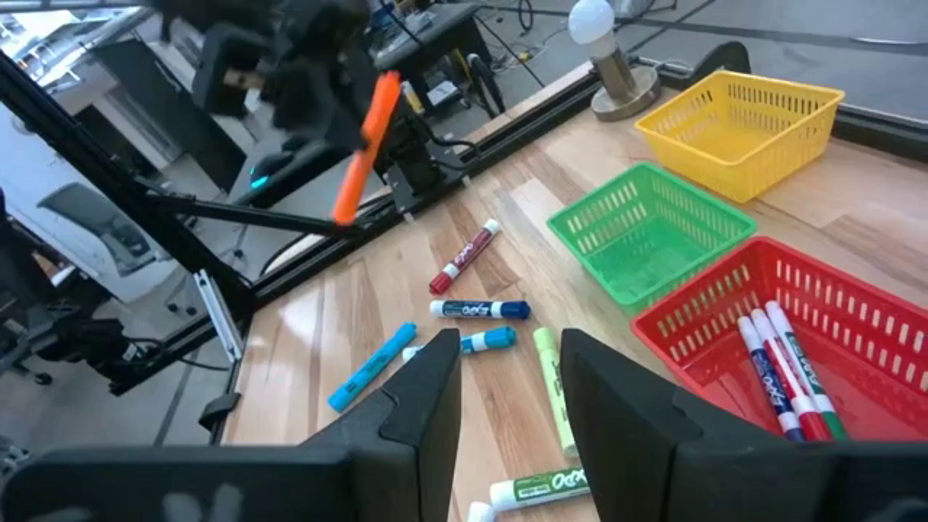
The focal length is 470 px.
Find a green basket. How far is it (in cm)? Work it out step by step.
Location: (648, 229)
Endpoints: (589, 270), (700, 191)
Size in pixels = sqrt((700 - 589)^2 + (270 - 191)^2) = 136 px
Real size: about 12.4 cm
Distance from the camera = focal length * real size / size in pixels = 470 * 12.4 / 136 = 42.9 cm
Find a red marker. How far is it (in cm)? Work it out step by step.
Location: (479, 244)
Endpoints: (432, 293), (496, 224)
Size in pixels = sqrt((496 - 432)^2 + (293 - 224)^2) = 94 px
Real size: about 12.0 cm
Distance from the camera = focal length * real size / size in pixels = 470 * 12.0 / 94 = 60.0 cm
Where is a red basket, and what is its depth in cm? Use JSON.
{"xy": [859, 326], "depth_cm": 27.6}
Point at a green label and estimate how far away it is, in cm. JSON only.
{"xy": [561, 483], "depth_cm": 30.6}
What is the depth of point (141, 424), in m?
2.435
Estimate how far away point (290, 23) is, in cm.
36.6
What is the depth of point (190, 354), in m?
0.807
